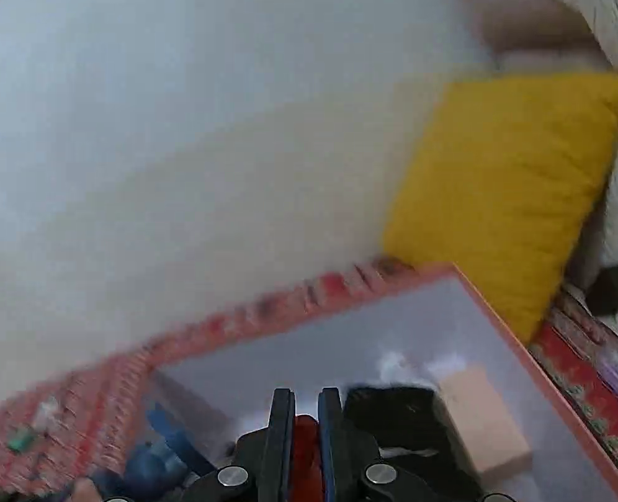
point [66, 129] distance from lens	57.3 cm
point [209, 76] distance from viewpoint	59.5 cm
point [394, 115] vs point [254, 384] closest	Point [254, 384]
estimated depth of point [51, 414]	57.1 cm
